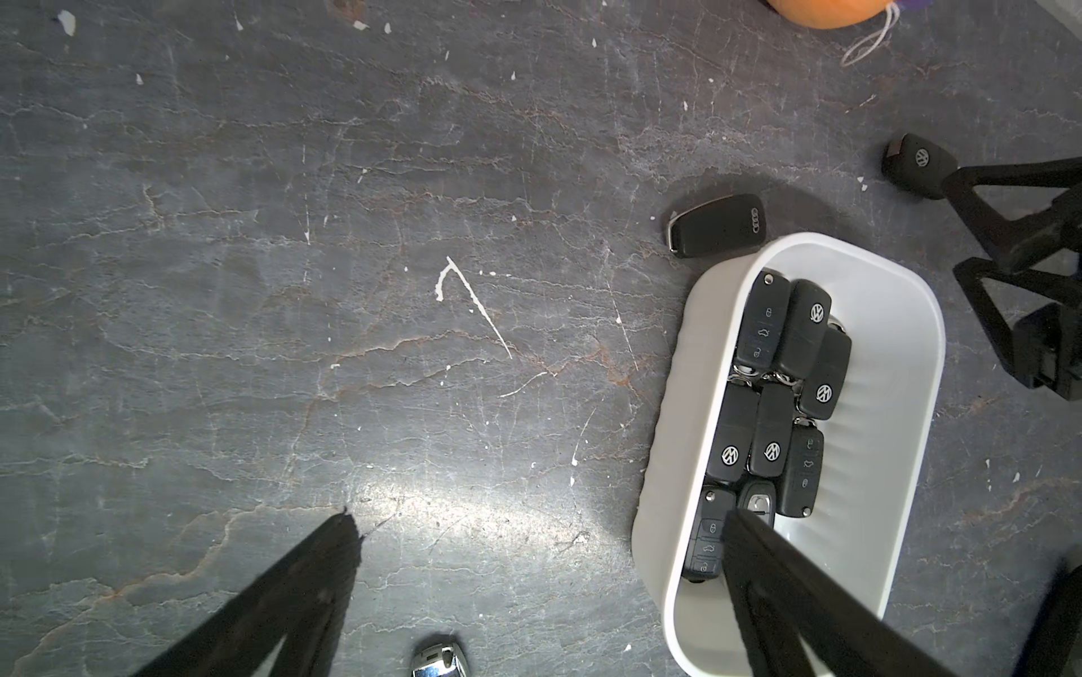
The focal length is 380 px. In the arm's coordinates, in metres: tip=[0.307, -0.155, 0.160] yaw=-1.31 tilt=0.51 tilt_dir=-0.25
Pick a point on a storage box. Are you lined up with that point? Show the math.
Storage box: at (674, 438)
Where the gripper would land: (478, 403)
Gap right in the picture ~ 0.114 m
Gap up in the picture ~ -0.019 m
Picture right, in the arm's axes = (cos(yaw), sin(yaw)) = (cos(-1.31), sin(-1.31)) = (0.258, -0.966)
Picture up, in the arm's axes = (-sin(yaw), cos(yaw)) = (0.966, 0.258)
Move = gap right * picture right + gap up * picture up = 0.114 * (0.258, -0.966) + (-0.019) * (0.966, 0.258) = (0.011, -0.115) m
New position = tip + move = (0.307, -0.155) + (0.011, -0.115) = (0.318, -0.270) m
Length of the move = sqrt(0.011**2 + (-0.115)**2) = 0.116 m
Lined up (within 0.02 m)? 0.116 >= 0.02, so no
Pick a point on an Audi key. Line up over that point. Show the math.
Audi key: at (717, 227)
Where the gripper would land: (478, 403)
Gap right in the picture ~ 0.154 m
Gap up in the picture ~ 0.105 m
Picture right, in the arm's axes = (cos(yaw), sin(yaw)) = (cos(-1.31), sin(-1.31)) = (0.258, -0.966)
Picture up, in the arm's axes = (-sin(yaw), cos(yaw)) = (0.966, 0.258)
Move = gap right * picture right + gap up * picture up = 0.154 * (0.258, -0.966) + 0.105 * (0.966, 0.258) = (0.141, -0.122) m
New position = tip + move = (0.307, -0.155) + (0.141, -0.122) = (0.448, -0.277) m
Length of the move = sqrt(0.141**2 + (-0.122)**2) = 0.186 m
Already lined up (within 0.02 m)? 0.186 >= 0.02, so no
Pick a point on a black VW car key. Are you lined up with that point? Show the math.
Black VW car key: at (919, 165)
Where the gripper would land: (478, 403)
Gap right in the picture ~ 0.336 m
Gap up in the picture ~ 0.157 m
Picture right, in the arm's axes = (cos(yaw), sin(yaw)) = (cos(-1.31), sin(-1.31)) = (0.258, -0.966)
Picture up, in the arm's axes = (-sin(yaw), cos(yaw)) = (0.966, 0.258)
Move = gap right * picture right + gap up * picture up = 0.336 * (0.258, -0.966) + 0.157 * (0.966, 0.258) = (0.238, -0.284) m
New position = tip + move = (0.307, -0.155) + (0.238, -0.284) = (0.545, -0.439) m
Length of the move = sqrt(0.238**2 + (-0.284)**2) = 0.371 m
Lined up (within 0.02 m)? 0.371 >= 0.02, so no
